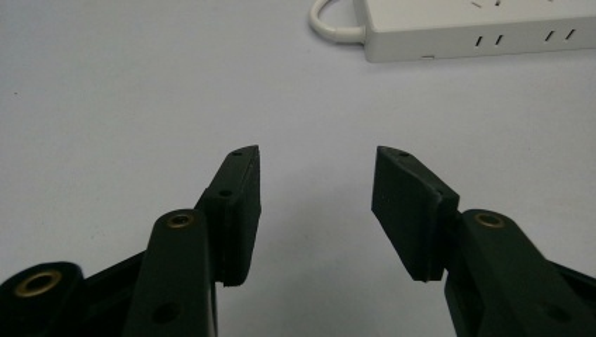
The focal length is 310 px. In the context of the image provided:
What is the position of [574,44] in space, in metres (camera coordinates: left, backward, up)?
(-0.181, -0.199, 0.082)

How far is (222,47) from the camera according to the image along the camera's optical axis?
0.234m

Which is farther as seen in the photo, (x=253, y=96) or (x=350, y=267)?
(x=253, y=96)

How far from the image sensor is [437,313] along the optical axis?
0.126 meters

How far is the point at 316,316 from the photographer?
0.129m

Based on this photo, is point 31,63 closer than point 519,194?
No

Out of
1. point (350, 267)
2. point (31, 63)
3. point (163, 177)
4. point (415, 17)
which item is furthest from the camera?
point (31, 63)

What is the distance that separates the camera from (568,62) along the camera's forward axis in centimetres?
20.0

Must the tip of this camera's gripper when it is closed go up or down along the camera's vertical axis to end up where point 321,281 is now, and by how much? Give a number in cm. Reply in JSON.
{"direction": "down", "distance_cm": 4.8}

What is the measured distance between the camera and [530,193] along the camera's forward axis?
152 mm

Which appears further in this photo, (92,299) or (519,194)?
(519,194)

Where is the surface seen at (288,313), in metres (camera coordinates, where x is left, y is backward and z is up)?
(0.004, -0.130, -0.062)

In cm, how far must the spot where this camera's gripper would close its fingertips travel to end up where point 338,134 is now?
7.4

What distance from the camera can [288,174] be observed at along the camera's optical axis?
16.8 centimetres

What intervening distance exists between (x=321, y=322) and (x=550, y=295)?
3.63 inches

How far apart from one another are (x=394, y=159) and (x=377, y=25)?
134mm

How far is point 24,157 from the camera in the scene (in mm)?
189

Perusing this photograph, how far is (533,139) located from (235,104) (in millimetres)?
177

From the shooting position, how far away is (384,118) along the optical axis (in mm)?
184

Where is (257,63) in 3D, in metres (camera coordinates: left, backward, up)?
(0.029, -0.221, 0.076)

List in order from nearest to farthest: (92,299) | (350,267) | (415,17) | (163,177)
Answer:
(92,299) < (350,267) < (163,177) < (415,17)

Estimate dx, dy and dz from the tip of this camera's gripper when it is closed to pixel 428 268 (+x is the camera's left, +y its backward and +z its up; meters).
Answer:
(-0.025, 0.031, -0.025)

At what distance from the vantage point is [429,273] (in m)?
0.081

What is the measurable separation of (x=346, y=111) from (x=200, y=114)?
0.094 meters

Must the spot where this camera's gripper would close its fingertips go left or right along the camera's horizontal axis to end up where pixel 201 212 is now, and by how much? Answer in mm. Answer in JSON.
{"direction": "left", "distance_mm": 34}

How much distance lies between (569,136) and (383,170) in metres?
0.139

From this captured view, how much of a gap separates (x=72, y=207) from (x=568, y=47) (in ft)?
1.057
